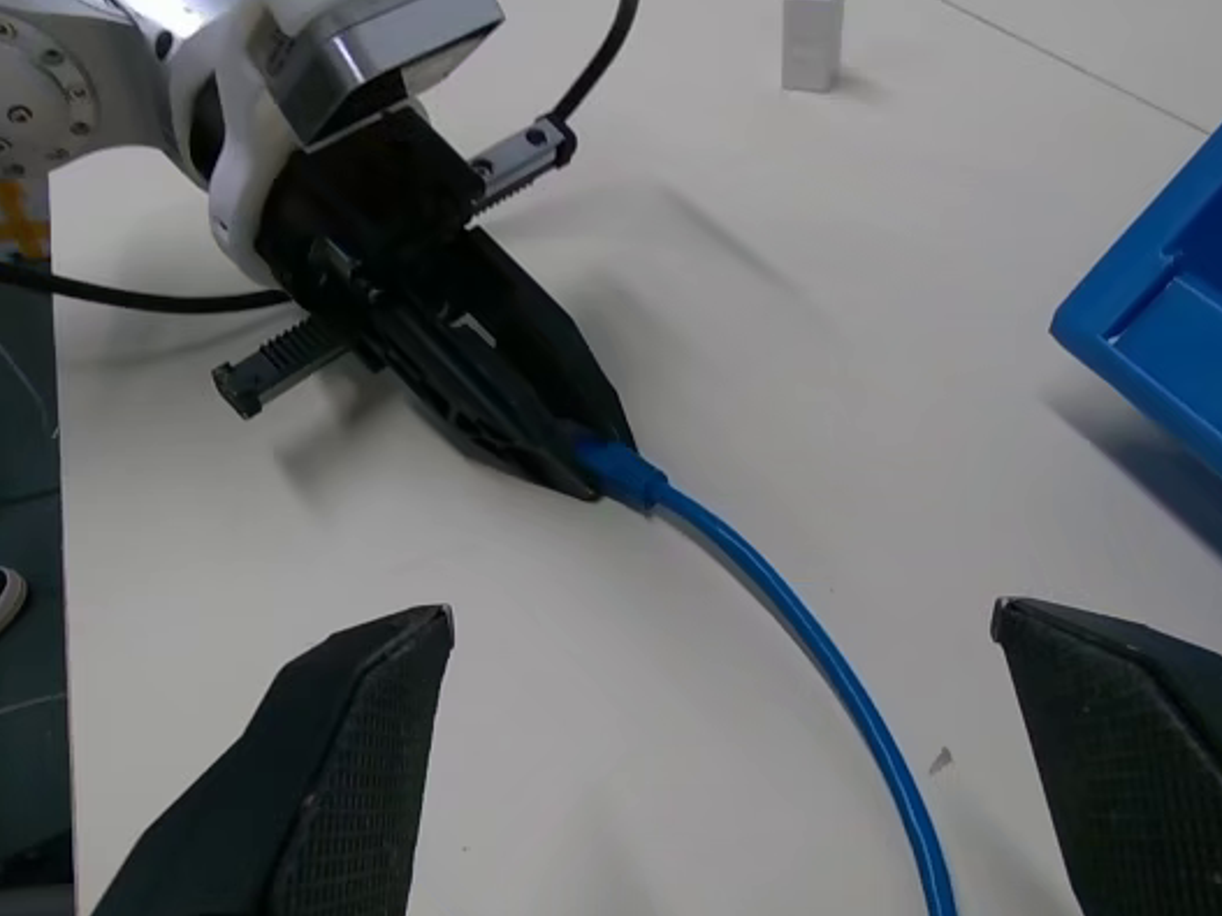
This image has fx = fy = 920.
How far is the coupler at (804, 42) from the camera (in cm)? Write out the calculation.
Real span ≈ 2.1 cm
Edge pixels: (782, 42), (840, 42)
Apparent span = 840 - 782 = 58 px
Depth = focal length × real span / apparent span = 920 × 2.1 / 58 = 33.3 cm
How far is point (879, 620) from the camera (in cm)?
20.3
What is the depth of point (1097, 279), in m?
0.20
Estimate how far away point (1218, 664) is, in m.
0.08
